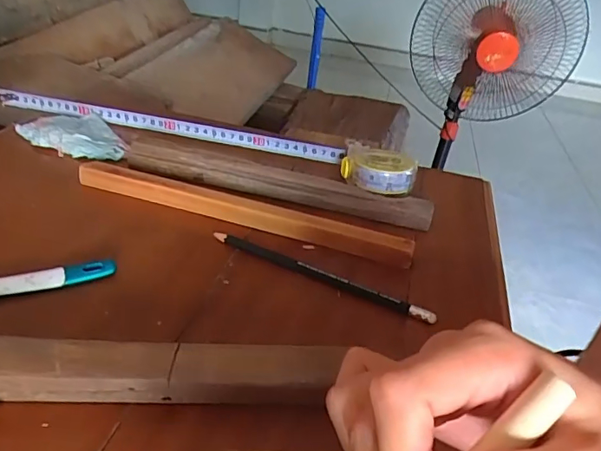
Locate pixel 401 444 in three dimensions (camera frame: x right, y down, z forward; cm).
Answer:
(3.1, 6.7, 15.0)

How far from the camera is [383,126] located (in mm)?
1391

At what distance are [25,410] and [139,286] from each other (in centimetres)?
10.4

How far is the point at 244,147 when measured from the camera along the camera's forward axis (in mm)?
523

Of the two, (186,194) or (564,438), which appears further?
(186,194)

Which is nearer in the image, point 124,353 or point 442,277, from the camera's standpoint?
point 124,353

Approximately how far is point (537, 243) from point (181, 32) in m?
1.435

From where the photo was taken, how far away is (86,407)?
0.248 metres

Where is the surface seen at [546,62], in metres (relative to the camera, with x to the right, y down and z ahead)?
(0.604, -0.401, 1.196)

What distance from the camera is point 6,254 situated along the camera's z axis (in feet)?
1.156

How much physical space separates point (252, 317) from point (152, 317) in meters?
0.064

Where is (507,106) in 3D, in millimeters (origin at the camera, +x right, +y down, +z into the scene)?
(546, -314, 1282)

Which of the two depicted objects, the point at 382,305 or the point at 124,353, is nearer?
the point at 124,353

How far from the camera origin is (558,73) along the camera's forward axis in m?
1.220

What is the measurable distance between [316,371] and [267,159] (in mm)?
307

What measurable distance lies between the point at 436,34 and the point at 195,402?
1.204m

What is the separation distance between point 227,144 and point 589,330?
54.56 inches

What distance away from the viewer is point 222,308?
321mm

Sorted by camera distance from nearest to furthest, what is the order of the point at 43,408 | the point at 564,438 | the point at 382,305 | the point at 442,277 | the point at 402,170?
the point at 564,438, the point at 43,408, the point at 382,305, the point at 442,277, the point at 402,170

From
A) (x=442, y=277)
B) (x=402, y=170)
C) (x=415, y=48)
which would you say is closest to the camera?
(x=442, y=277)

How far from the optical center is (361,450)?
0.170 m

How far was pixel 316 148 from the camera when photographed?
50.4cm

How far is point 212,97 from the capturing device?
136.4cm
